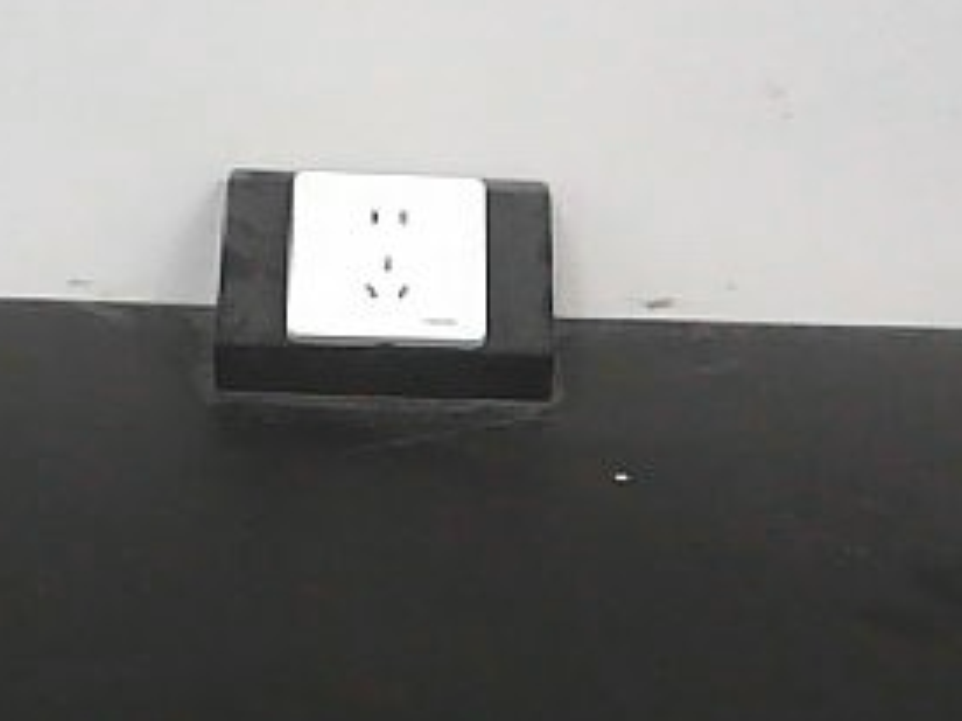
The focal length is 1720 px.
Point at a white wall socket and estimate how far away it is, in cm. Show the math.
Pixel: (390, 246)
Edge pixels: (288, 256), (484, 262)
Size in the image = sqrt((484 - 288)^2 + (262 - 256)^2) = 196 px
Real size ≈ 8.6 cm
Distance from the camera = focal length * real size / size in the image = 1720 * 8.6 / 196 = 75.5 cm
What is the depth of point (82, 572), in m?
0.625
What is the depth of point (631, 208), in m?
0.808
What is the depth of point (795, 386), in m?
0.782
